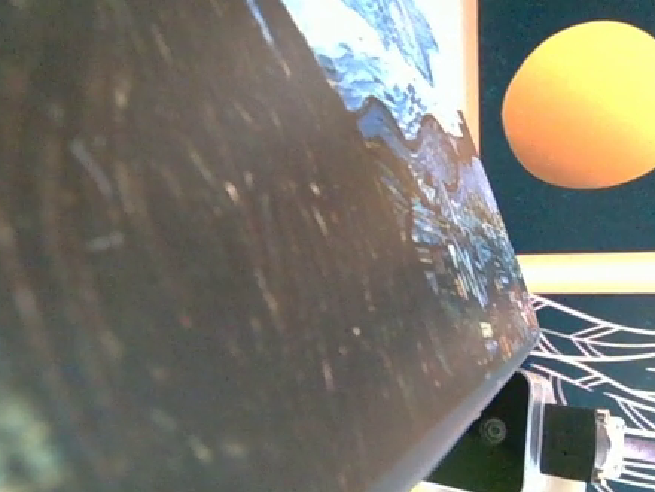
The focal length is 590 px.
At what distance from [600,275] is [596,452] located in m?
0.493

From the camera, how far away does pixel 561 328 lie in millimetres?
638

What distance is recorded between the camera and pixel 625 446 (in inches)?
8.42

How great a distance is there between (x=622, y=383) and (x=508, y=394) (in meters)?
0.501

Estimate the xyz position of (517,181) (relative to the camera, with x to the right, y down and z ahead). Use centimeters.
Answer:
(20.7, -7.0, 66.0)

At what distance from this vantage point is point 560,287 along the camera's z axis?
0.641 m

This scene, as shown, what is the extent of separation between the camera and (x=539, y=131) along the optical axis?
65.8 cm

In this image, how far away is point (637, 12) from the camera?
2.104ft

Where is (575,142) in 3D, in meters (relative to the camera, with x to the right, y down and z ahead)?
(0.263, -0.109, 0.648)

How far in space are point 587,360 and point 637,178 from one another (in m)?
0.195

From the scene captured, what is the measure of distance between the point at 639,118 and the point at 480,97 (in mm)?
162

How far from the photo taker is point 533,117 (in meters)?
0.661

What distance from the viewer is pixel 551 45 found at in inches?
26.04

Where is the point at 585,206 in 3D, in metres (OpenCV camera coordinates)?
(0.273, -0.041, 0.641)

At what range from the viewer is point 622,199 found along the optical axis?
632 mm

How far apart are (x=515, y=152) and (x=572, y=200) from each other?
7.9 cm

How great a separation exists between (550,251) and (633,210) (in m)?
0.090

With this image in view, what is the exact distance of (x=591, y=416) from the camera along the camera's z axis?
189 mm
